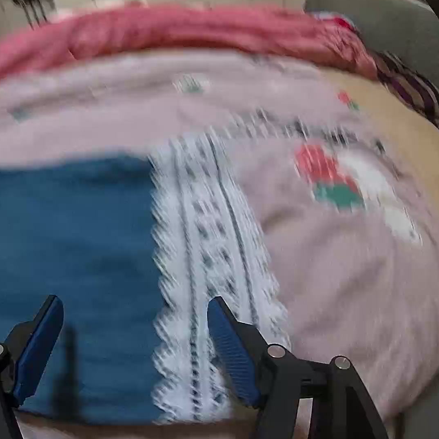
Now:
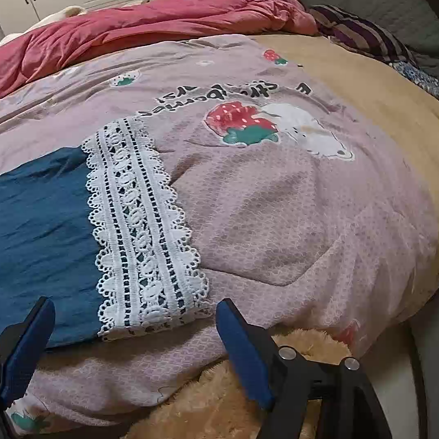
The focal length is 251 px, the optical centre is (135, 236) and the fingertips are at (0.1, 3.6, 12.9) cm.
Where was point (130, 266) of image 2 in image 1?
[200, 339]
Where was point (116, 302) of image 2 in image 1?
[180, 387]
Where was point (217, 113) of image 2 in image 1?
[303, 156]
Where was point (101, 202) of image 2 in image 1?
[174, 243]
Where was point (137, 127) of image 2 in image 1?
[224, 155]
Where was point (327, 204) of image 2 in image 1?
[397, 295]
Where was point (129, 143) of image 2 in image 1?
[214, 174]
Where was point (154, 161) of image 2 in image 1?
[244, 205]
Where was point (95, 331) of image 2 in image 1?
[150, 420]
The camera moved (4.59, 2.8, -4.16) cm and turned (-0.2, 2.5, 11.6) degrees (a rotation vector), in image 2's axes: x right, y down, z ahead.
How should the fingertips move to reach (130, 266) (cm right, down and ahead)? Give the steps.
Same point in image 1: (200, 339)
Lens distortion: too large to triangulate
Estimated depth ≈ 15.8 cm
Right of the camera = (x - centre x) · depth / focal length = (130 - 135) · 15.8 / 251 = -0.3 cm
Down from the camera = (y - centre y) · depth / focal length = (266 - 236) · 15.8 / 251 = 1.9 cm
From the fingertips = (right, down, depth) - fingertips = (-0.3, 1.9, 15.8) - (0.1, 3.6, 12.9) = (-0.4, -1.7, 2.9) cm
Is that point where the fingertips would close? no
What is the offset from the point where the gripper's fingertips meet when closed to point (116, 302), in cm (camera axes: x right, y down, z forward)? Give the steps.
Same point in image 1: (180, 387)
Lens distortion: too large to triangulate
Estimated depth ≈ 14.7 cm
Right of the camera ≈ -1.2 cm
Down from the camera ≈ 4.0 cm
From the fingertips = (right, down, depth) - fingertips = (-1.2, 4.0, 14.7) - (0.1, 3.6, 12.9) = (-1.3, 0.4, 1.8) cm
Is that point where the fingertips would close? no
